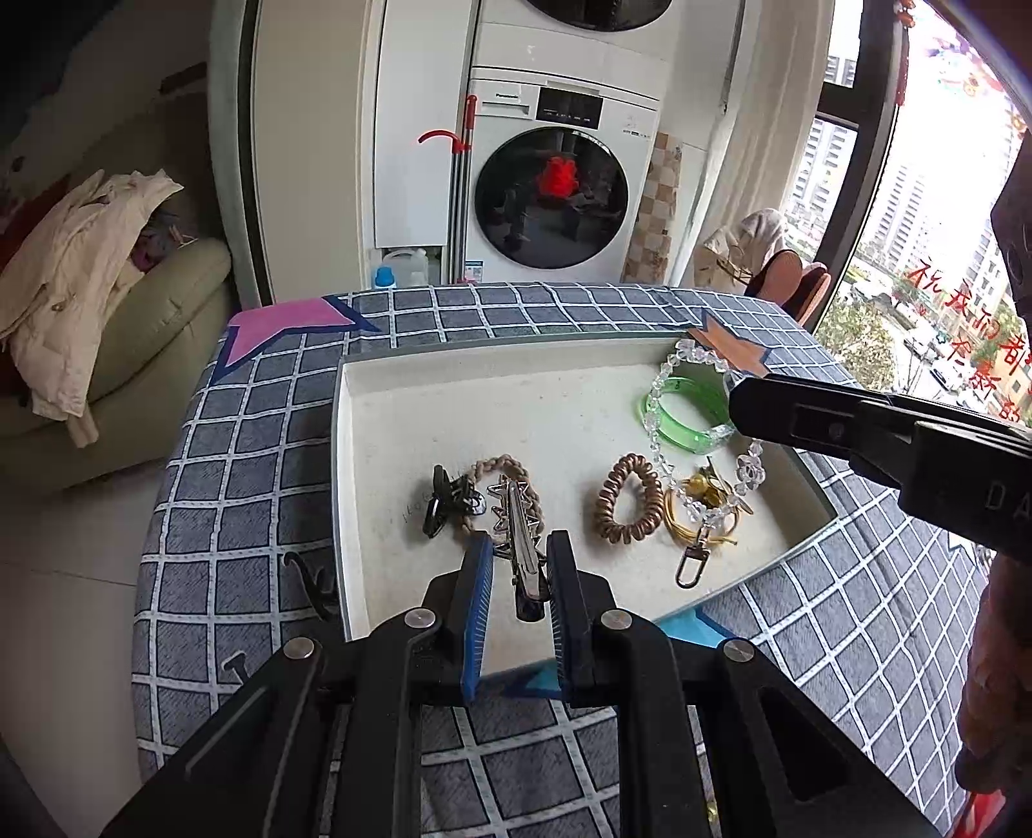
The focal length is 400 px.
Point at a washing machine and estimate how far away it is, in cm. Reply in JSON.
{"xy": [560, 149], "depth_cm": 94.6}
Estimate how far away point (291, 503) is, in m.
0.206
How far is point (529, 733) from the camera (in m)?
0.141
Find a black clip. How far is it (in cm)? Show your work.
Location: (453, 496)
Edge pixels: (429, 500), (485, 511)
Size in the image = sqrt((485 - 429)**2 + (511 - 500)**2) = 57 px
Actual size ~ 3.0 cm
Distance = focal length * actual size / size in the image = 400 * 3.0 / 57 = 21.1 cm
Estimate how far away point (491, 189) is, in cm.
101.0
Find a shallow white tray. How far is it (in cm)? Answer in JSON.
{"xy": [553, 405], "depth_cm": 28.2}
